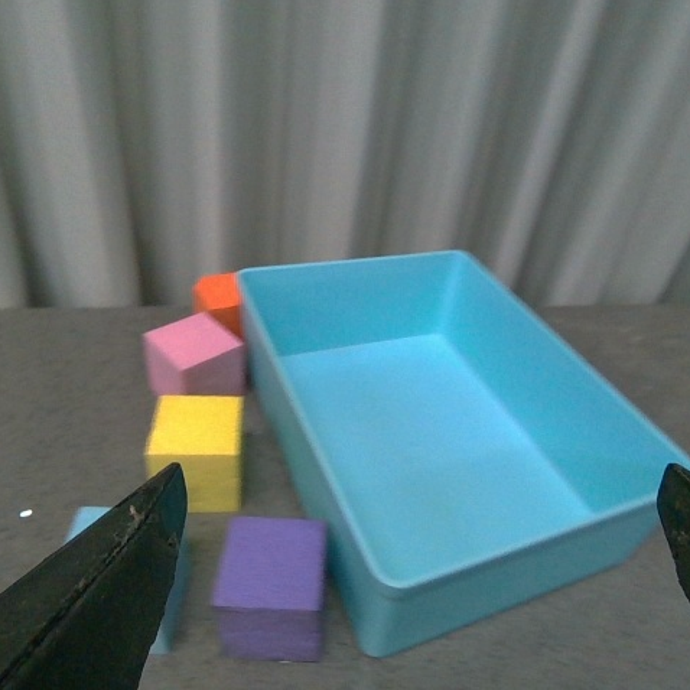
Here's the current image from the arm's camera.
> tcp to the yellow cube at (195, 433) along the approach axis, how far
The yellow cube at (195, 433): 23.8 cm.
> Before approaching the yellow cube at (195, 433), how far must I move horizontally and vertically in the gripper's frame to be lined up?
Move 12.5 cm left and 17.8 cm down.
